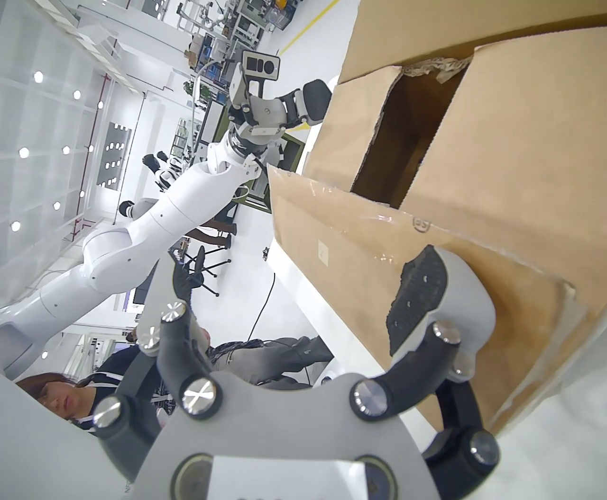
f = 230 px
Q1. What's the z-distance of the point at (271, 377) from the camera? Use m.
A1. 0.935 m

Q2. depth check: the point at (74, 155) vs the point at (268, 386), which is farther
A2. the point at (74, 155)

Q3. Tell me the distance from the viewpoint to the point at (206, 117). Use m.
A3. 1.737 m

